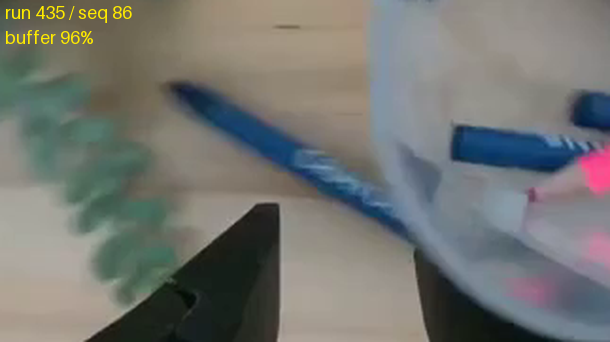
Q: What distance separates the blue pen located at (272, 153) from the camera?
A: about 14.8cm
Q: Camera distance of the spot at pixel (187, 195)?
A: about 15.6cm
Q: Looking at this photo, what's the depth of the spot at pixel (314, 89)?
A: about 14.9cm
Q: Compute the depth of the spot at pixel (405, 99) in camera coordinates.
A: about 14.6cm
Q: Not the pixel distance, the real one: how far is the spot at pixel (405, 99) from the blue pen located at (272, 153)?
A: about 3.4cm
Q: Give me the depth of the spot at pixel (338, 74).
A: about 14.7cm
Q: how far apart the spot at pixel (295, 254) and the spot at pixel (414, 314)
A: about 3.2cm
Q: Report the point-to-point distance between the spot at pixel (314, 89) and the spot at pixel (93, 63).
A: about 5.8cm
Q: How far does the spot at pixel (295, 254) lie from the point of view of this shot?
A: about 15.3cm
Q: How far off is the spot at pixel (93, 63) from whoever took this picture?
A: about 15.5cm
